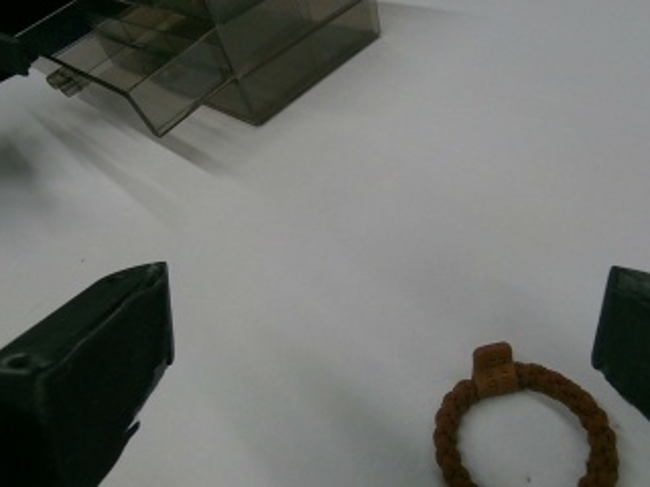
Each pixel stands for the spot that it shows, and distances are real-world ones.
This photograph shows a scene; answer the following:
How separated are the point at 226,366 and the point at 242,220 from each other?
0.086 meters

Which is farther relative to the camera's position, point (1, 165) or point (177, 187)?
point (1, 165)

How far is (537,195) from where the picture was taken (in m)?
0.196

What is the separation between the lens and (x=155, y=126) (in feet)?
0.842

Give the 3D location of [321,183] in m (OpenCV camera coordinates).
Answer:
(-0.002, -0.033, 0.244)

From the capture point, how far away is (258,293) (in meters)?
0.205

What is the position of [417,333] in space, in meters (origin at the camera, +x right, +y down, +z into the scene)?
(0.036, 0.035, 0.170)

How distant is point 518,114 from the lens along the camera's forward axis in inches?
9.24

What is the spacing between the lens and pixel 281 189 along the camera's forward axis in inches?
9.83

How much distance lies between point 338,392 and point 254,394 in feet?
0.110

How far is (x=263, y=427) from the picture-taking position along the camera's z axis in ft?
0.535

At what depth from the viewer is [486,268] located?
17.9 centimetres

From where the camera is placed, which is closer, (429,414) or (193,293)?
(429,414)

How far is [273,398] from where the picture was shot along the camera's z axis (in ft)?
0.555

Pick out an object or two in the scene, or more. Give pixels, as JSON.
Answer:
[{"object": "small brown braided ring", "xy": [525, 427]}]

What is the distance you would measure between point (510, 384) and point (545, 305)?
36mm

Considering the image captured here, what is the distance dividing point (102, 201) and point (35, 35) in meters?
0.165
